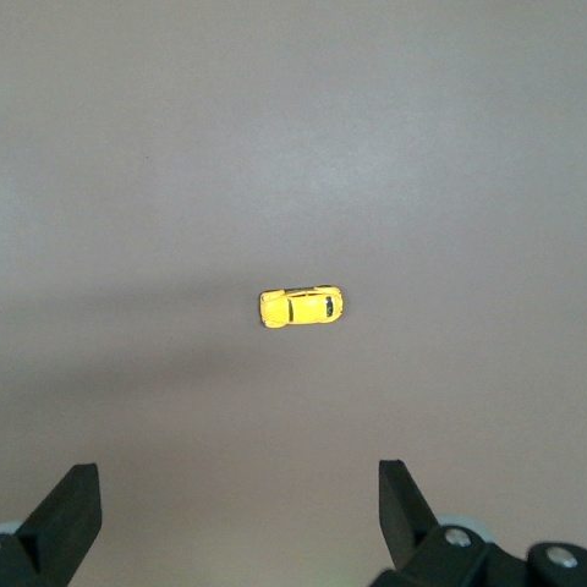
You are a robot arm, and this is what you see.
> Could you tell me the width of the yellow beetle car at (301, 307), in centimetres?
Around 4.5 centimetres
> Actual length of the yellow beetle car at (301, 307), please. [centimetres]
Around 10.8 centimetres
